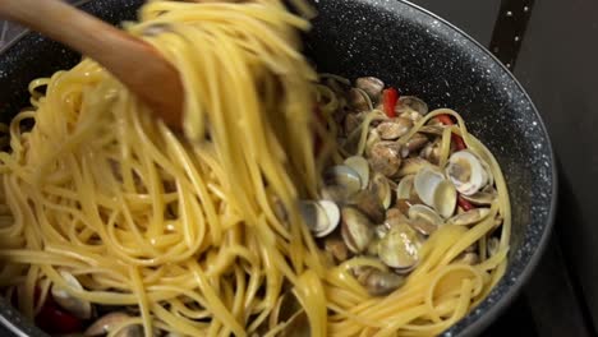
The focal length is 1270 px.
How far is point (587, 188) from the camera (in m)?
0.663
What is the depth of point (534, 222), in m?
0.597
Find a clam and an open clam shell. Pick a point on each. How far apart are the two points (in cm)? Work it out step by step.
Clam: at (436, 190), depth ≈ 65.2 cm
Open clam shell: at (355, 230), depth ≈ 62.2 cm
Gap across the image ≈ 4.7 cm
Depth gap = 65.2 − 62.2 = 3.0 cm
Straight-line distance = √(gap across the image² + depth gap²) = √(4.7² + 3.0²) = 5.6 cm
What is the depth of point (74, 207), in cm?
62.1
